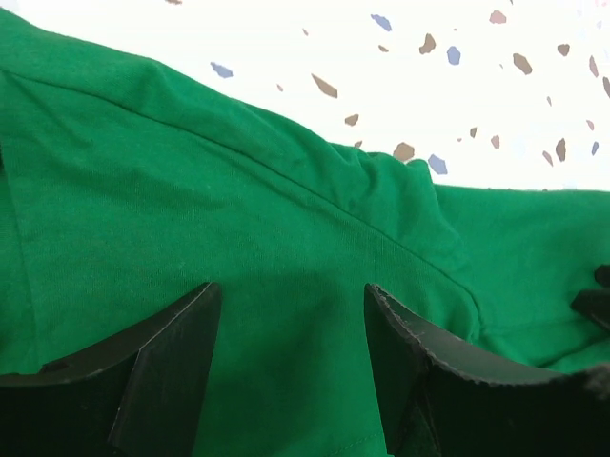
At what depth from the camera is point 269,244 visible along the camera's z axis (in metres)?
0.16

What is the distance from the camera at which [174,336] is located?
9.9 centimetres

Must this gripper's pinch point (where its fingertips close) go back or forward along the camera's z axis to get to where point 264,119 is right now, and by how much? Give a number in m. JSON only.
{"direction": "forward", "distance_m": 0.020}

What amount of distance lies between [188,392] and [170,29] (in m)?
0.15

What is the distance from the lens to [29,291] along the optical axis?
0.395 ft

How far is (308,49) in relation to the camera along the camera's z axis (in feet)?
0.63

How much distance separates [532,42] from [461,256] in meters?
0.20

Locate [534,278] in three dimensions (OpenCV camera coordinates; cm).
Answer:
(14.0, 2.9, 23.1)

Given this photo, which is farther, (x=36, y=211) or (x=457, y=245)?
(x=457, y=245)

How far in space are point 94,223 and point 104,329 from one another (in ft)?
0.12

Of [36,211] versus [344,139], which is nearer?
[36,211]

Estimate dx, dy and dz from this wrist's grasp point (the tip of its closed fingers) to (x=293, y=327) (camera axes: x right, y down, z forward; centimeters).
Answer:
(0.1, 1.6, 0.8)

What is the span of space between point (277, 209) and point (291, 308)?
0.140 feet

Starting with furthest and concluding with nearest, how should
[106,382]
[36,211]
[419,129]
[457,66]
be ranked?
[457,66]
[419,129]
[36,211]
[106,382]

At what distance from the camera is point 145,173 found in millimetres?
138

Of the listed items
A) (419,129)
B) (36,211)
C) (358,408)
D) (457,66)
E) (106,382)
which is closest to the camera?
(106,382)

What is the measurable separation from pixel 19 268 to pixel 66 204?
0.03m

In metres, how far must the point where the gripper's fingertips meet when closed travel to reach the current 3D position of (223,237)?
0.04

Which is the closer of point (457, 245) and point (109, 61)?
point (109, 61)

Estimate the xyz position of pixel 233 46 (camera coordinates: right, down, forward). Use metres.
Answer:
(-0.037, -0.088, 0.175)

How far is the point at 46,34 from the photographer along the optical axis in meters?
0.14

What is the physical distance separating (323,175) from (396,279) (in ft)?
0.20

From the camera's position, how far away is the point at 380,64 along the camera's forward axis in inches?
8.37

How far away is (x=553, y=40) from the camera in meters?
0.29

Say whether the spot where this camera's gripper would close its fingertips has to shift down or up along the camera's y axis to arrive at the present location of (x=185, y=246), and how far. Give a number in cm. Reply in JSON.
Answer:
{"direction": "up", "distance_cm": 1.9}

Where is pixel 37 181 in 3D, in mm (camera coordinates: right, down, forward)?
(-94, -17, 127)

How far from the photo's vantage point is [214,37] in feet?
0.56
